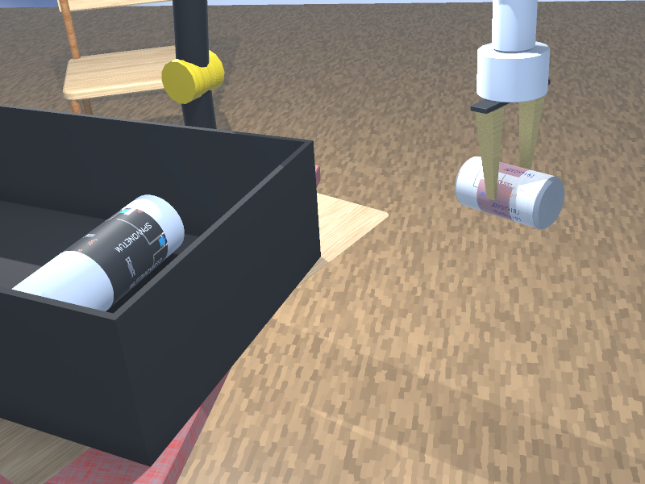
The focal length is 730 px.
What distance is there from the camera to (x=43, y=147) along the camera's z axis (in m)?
1.10

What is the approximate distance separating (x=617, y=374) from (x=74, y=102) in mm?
1724

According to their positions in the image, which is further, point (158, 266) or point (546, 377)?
point (546, 377)

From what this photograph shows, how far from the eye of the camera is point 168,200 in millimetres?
1053

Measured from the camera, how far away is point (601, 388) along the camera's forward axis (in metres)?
1.65

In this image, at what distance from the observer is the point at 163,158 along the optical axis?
1.02m

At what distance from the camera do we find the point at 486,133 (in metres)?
0.84

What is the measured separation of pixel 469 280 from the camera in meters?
2.05

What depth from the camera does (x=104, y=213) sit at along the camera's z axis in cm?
112.0

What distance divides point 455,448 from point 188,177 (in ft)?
2.80

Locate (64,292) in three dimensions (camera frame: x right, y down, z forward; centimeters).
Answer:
(-28.7, 5.6, 81.4)

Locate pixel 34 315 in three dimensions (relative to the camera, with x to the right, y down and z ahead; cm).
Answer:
(-25.4, 6.4, 64.4)

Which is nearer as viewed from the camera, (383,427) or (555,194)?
(555,194)

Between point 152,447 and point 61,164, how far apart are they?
573 mm

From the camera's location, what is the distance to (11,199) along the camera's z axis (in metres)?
1.19

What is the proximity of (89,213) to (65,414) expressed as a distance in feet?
1.62

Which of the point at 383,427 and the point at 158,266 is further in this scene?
the point at 383,427
